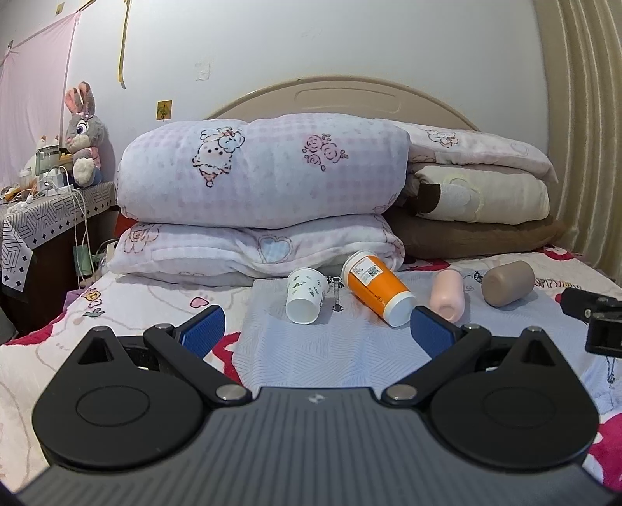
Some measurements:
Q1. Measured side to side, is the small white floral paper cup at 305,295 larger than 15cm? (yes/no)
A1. no

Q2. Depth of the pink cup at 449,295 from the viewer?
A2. about 42.1cm

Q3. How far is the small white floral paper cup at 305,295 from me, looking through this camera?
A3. about 44.3cm

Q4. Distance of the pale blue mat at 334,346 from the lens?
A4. about 39.4cm

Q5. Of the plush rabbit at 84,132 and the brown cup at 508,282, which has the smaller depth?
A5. the brown cup

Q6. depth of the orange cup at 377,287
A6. about 45.0cm

